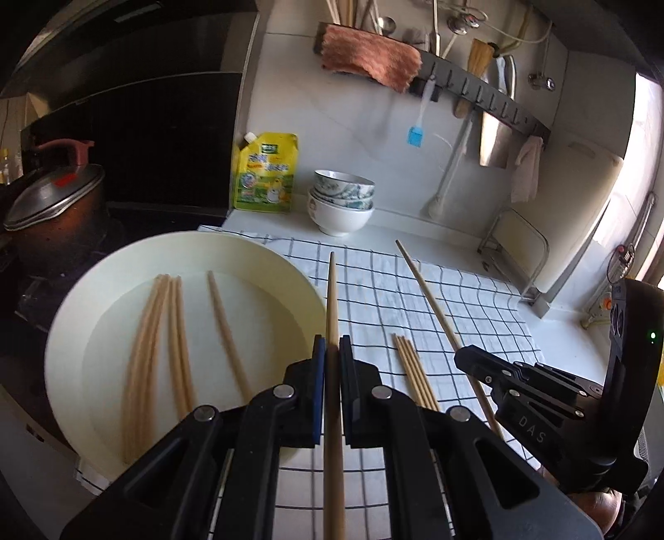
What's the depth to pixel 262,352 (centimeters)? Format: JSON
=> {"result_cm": 24.8}
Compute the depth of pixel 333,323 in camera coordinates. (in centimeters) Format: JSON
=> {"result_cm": 14.3}
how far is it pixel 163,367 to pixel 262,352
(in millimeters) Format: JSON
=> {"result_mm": 106}
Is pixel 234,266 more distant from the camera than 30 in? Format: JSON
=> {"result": false}
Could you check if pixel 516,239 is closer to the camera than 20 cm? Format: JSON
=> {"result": false}
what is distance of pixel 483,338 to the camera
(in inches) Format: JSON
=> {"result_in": 14.7}
